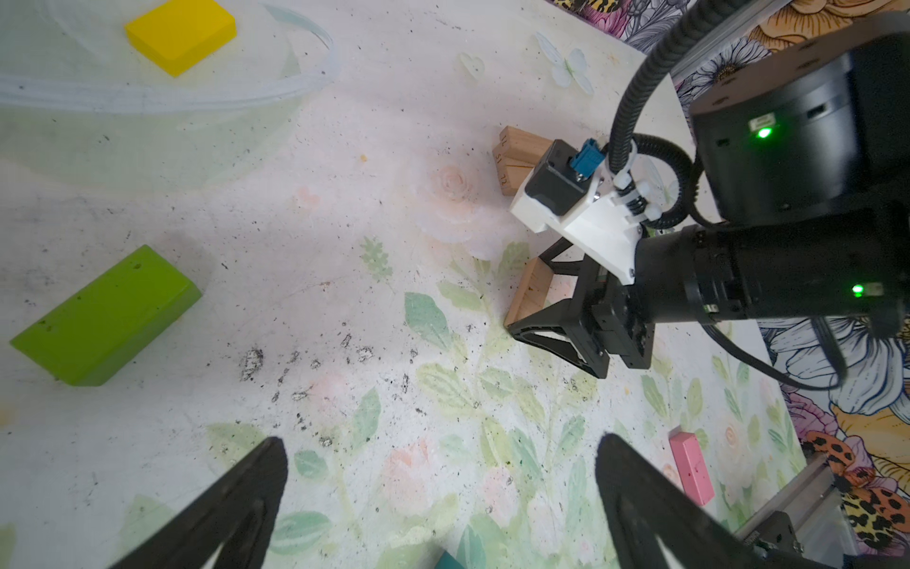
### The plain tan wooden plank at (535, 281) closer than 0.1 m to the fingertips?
Nope

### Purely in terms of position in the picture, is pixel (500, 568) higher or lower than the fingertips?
Lower

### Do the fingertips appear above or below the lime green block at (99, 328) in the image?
Below

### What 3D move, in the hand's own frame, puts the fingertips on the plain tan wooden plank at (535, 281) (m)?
0.091 m right, 0.054 m down, 0.206 m forward

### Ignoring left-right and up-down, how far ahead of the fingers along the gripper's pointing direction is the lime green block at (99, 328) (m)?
0.063 m

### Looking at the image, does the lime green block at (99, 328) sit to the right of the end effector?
Nope

